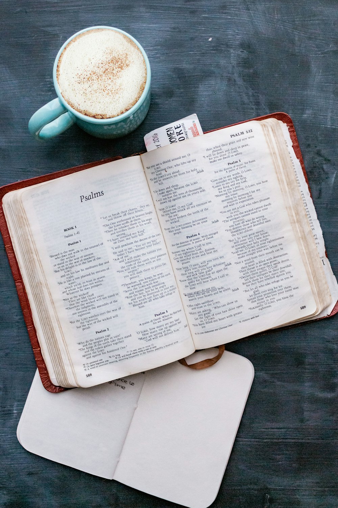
Operator: For the log: distance between the teal ceramic mug at (91, 125) and the notebook page at (80, 423) (centimetres)? Digits only.
Robot: 31.4
Operator: Next, the distance between the mug handle at (50, 120) and the thin book page at (108, 271). (Unit: centimetres) Digits only.
Robot: 16.0
Operator: How far is the spot at (85, 402) to the spot at (134, 321) (centimetres)? Digits only.
Robot: 10.9
